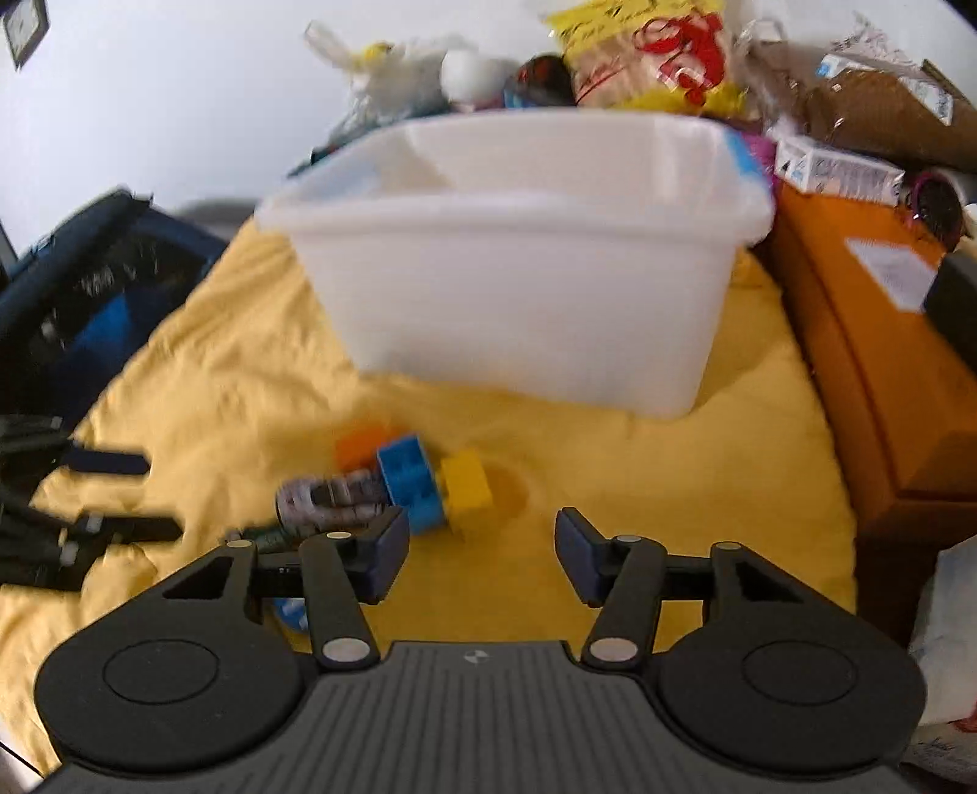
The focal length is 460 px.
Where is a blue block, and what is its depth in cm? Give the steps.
Location: (408, 481)
Edge pixels: (388, 494), (435, 477)
Span in the image = √((435 - 388)² + (494 - 477)²) = 50 px
True span ≈ 2.5 cm
Depth = focal length · true span / span in the image = 460 · 2.5 / 50 = 23.0 cm
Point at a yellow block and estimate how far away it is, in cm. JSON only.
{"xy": [466, 481], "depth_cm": 21.0}
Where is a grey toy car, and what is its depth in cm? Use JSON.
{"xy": [330, 494], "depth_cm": 21.8}
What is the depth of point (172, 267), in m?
0.800
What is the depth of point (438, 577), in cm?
20.6
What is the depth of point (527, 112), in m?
0.277
